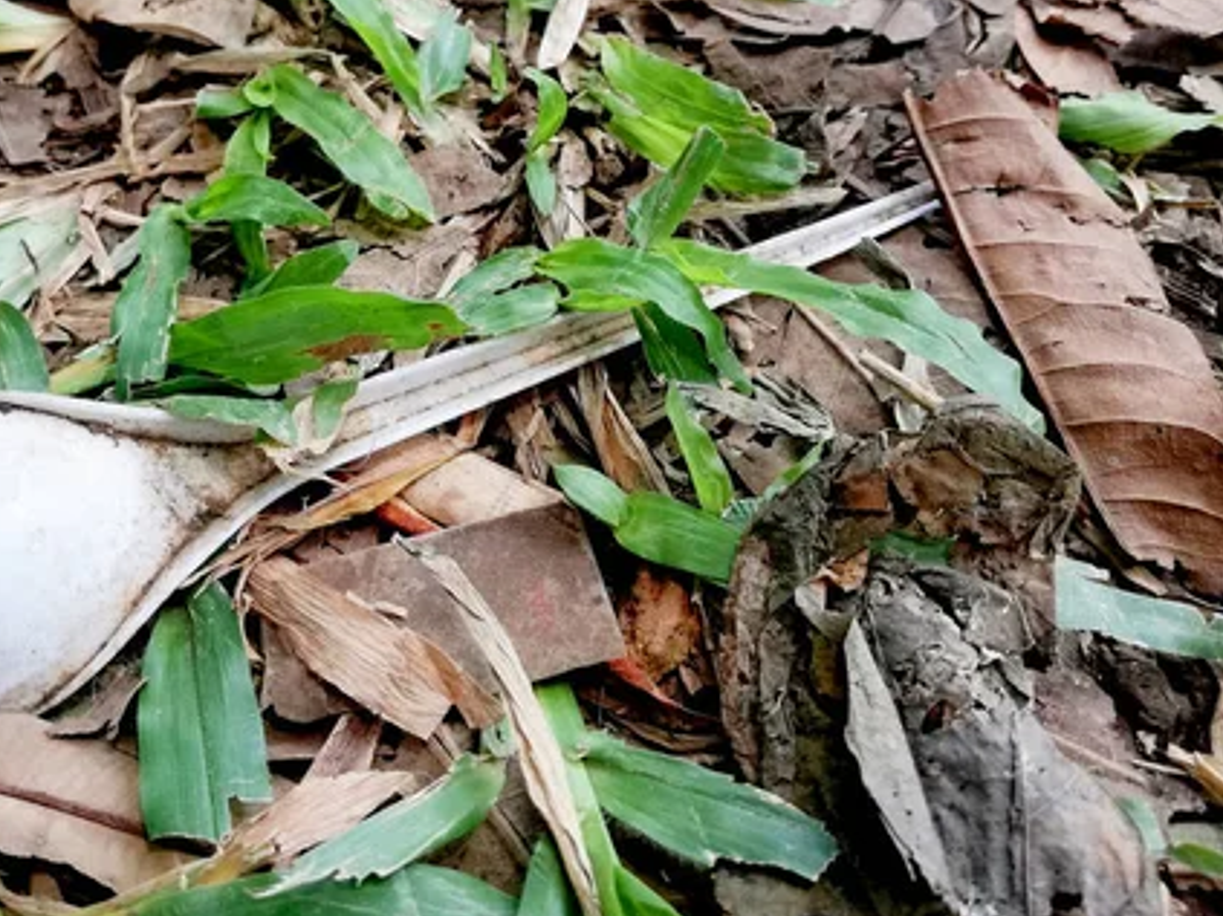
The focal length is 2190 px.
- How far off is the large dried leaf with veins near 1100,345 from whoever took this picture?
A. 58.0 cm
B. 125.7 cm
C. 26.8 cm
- C. 26.8 cm
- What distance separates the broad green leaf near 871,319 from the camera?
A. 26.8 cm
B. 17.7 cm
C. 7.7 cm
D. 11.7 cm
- A. 26.8 cm
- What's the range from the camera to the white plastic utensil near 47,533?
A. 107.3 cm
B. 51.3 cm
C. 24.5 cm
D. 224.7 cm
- C. 24.5 cm
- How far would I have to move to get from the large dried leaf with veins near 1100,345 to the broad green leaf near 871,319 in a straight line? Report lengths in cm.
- 2.8 cm
